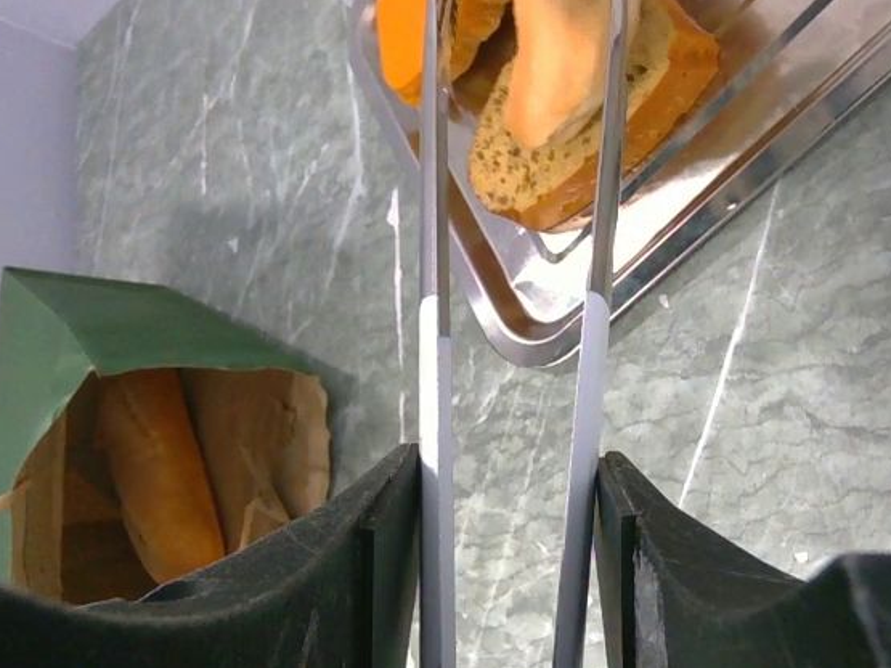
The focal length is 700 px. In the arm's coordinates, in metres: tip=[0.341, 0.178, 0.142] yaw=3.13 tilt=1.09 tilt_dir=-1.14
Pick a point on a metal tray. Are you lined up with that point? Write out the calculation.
Metal tray: at (528, 325)
Spot straight below the gripper: (761, 446)
Gap right in the image ≈ -0.106 m
Gap up in the image ≈ 0.053 m
Image right, in the arm's axes = (cos(yaw), sin(yaw)) = (cos(3.13), sin(3.13)) = (-1.000, 0.012)
Image up, in the arm's axes = (-sin(yaw), cos(yaw)) = (-0.012, -1.000)
Move = gap right × image right + gap up × image up = -0.106 × (-1.000, 0.012) + 0.053 × (-0.012, -1.000) = (0.105, -0.054) m
Goal = tip + move = (0.341, 0.178) + (0.105, -0.054) = (0.446, 0.124) m
Distance to move = √(0.105² + (-0.054)²) = 0.118 m
Lined up (within 0.02 m)? 0.118 ≥ 0.02, so no
